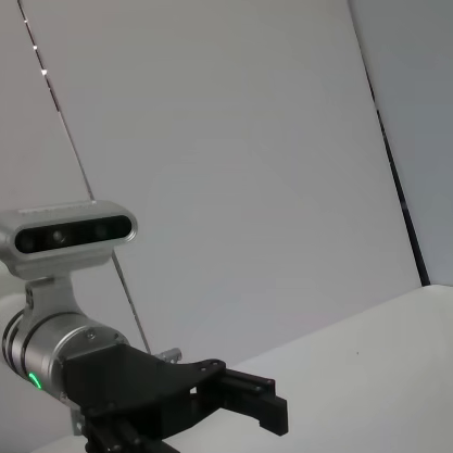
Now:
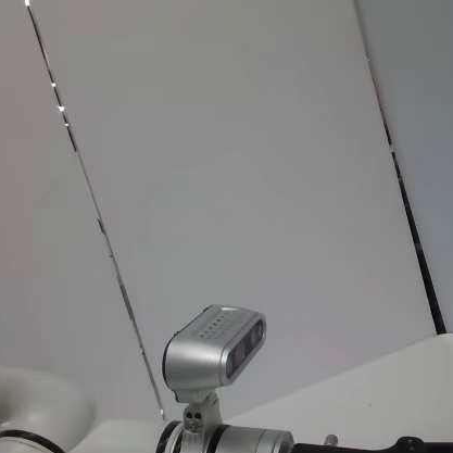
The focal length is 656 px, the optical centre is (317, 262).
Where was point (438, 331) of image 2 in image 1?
[422, 283]
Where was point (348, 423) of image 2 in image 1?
[337, 372]
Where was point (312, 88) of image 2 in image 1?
[293, 44]
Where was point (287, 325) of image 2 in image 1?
[275, 282]
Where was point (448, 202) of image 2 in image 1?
[430, 156]
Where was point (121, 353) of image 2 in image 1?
[113, 313]
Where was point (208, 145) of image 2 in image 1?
[191, 104]
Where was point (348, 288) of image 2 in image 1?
[334, 244]
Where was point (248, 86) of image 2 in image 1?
[229, 43]
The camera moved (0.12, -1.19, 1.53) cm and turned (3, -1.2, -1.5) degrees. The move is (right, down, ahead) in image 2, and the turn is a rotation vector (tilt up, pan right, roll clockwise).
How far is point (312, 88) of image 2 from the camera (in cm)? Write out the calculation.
In image 1: (293, 44)
Lens distortion: small
With the camera's turn undone = (293, 44) rotated by (-3, 1.2, 1.5) degrees = (312, 81)
Parallax in y = 81 − 88 = -7 px, too small to triangulate
Depth by eye ≈ 87.2 cm
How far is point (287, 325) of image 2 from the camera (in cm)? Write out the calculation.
In image 1: (275, 282)
Lens distortion: small
With the camera's turn undone = (275, 282) rotated by (-3, 1.2, 1.5) degrees = (288, 315)
Parallax in y = 315 − 325 = -10 px
Pixels from centre = 315 − 262 = 53 px
Depth = (focal length × move down − pixels from centre × move ahead) / parallax = (656 × (-1.19) − 53 × 1.53) / (-10) = (-780.64 − 81.09) / (-10) = -861.73 / (-10) = 86.2 cm
